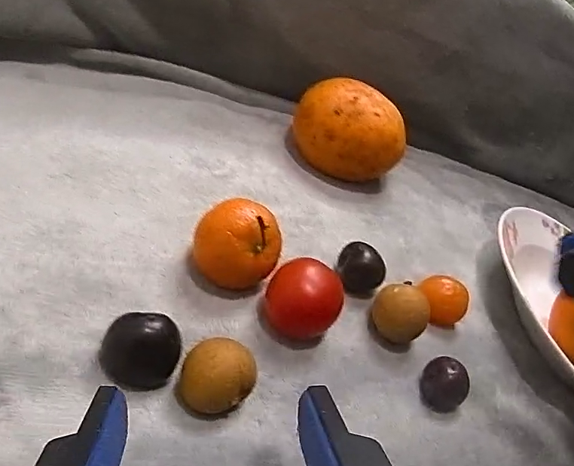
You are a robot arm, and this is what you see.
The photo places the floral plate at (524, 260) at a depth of twenty-nine centimetres.
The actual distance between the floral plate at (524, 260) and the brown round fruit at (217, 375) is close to twenty-five centimetres.
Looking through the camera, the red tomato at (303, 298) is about seventeen centimetres away.
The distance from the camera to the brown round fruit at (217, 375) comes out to fourteen centimetres.
